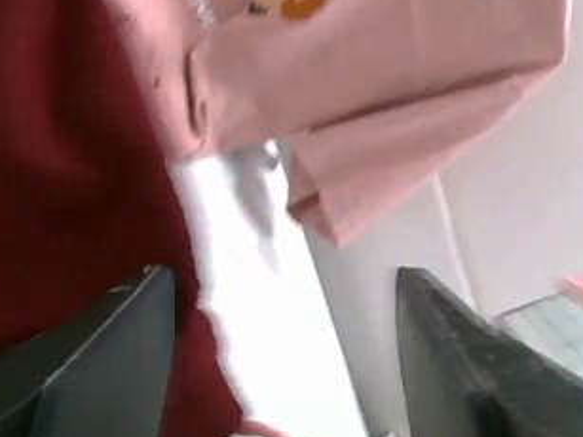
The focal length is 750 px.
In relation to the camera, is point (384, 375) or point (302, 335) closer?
point (302, 335)

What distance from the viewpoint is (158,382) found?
139mm

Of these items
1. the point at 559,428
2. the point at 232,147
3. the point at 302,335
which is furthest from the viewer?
the point at 302,335

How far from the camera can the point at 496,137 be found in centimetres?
78.7

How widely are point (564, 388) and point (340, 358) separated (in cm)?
73.1

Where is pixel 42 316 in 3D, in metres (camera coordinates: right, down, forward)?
(-0.054, 0.021, 0.163)

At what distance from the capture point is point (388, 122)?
2.108 feet

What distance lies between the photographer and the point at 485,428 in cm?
7.8

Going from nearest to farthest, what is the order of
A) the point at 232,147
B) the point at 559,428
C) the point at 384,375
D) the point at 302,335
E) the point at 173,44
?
1. the point at 559,428
2. the point at 173,44
3. the point at 232,147
4. the point at 302,335
5. the point at 384,375

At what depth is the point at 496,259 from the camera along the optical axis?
79.8 centimetres

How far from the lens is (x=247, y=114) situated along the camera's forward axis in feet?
2.193

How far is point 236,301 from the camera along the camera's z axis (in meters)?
0.639

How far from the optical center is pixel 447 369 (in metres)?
0.098

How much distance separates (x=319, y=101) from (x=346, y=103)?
0.024 metres

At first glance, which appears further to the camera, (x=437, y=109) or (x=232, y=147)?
(x=232, y=147)

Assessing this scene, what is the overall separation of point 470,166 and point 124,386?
0.724m

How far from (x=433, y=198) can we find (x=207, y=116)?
29.5cm

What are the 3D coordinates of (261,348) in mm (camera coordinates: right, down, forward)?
(-26, 113, 653)

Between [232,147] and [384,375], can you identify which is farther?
[384,375]

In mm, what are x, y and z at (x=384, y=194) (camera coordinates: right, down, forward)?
(84, -21, 666)

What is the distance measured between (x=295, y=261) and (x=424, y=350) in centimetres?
65.0

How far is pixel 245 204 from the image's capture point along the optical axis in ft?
2.315

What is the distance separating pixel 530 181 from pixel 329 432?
13.04 inches
